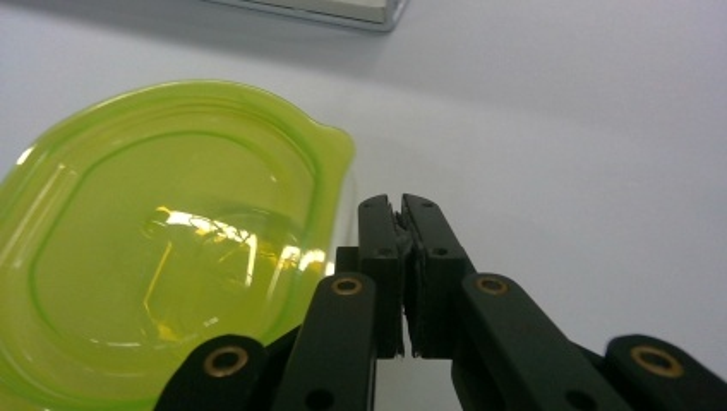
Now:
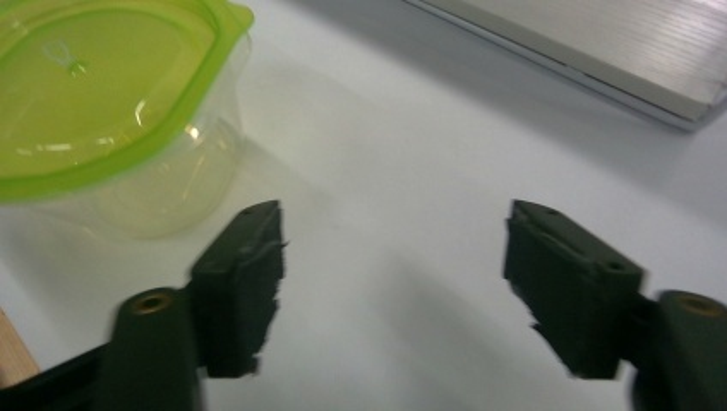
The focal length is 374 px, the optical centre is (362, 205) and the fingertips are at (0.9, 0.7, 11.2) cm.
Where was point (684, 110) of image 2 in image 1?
[373, 16]
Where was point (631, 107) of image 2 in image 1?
[346, 25]
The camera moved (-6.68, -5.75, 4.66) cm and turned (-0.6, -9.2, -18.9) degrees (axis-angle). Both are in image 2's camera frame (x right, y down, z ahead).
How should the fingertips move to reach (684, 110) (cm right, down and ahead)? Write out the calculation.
Same point in image 1: (373, 16)
Lens distortion: small
Corrected for the turn = (373, 16) rotated by (0.6, 9.2, 18.9) degrees = (497, 29)
Shift in x = 497 − 684 = -187 px
Pixels from centre = 497 − 362 = 135 px
Depth = (focal length × move right − pixels from centre × move ahead) ÷ shift = (374 × (-6.68) − 135 × 4.66) ÷ (-187) = (-2498.32 − 629.1) ÷ (-187) = -3127.42 ÷ (-187) = 16.7 cm
Right of the camera = (x − centre x) × depth ÷ focal length = (684 − 362) × 16.7 ÷ 374 = 14.4 cm
Down from the camera = (y − centre y) × depth ÷ focal length = (110 − 205) × 16.7 ÷ 374 = -4.2 cm
Offset = (right, down, depth) − fingertips = (14.4, -4.2, 16.7) − (0.9, 0.7, 11.2) = (13.5, -4.9, 5.5) cm
Between the fingers? no
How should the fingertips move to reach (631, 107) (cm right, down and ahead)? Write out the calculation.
Same point in image 1: (346, 25)
Lens distortion: small
Corrected for the turn = (346, 25) rotated by (0.6, 9.2, 18.9) degrees = (467, 31)
Shift in x = 467 − 631 = -164 px
Pixels from centre = 467 − 362 = 105 px
Depth = (focal length × move right − pixels from centre × move ahead) ÷ shift = (374 × (-6.68) − 105 × 4.66) ÷ (-164) = (-2498.32 − 489.3) ÷ (-164) = -2987.62 ÷ (-164) = 18.2 cm
Right of the camera = (x − centre x) × depth ÷ focal length = (631 − 362) × 18.2 ÷ 374 = 13.1 cm
Down from the camera = (y − centre y) × depth ÷ focal length = (107 − 205) × 18.2 ÷ 374 = -4.8 cm
Offset = (right, down, depth) − fingertips = (13.1, -4.8, 18.2) − (0.9, 0.7, 11.2) = (12.2, -5.5, 7.0) cm
Between the fingers? no
